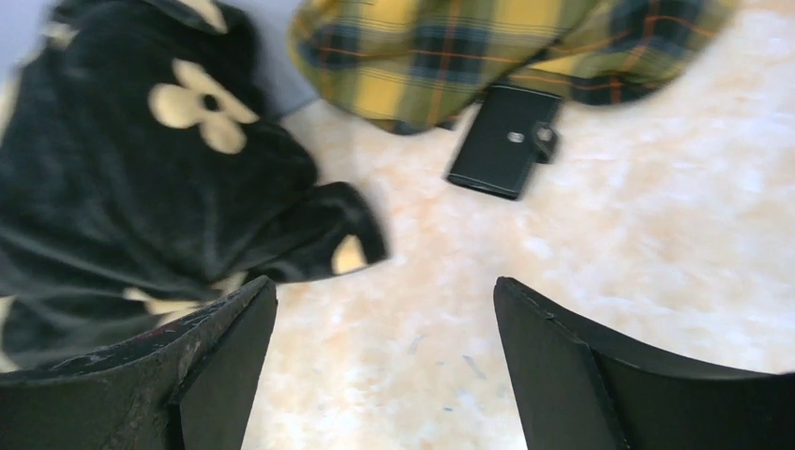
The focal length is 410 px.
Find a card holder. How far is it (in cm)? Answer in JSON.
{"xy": [504, 141], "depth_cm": 36.4}
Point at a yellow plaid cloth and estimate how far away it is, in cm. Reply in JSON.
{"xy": [487, 48], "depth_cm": 37.5}
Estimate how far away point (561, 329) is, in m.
0.093
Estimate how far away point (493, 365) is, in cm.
31.6
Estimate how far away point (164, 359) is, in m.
0.077
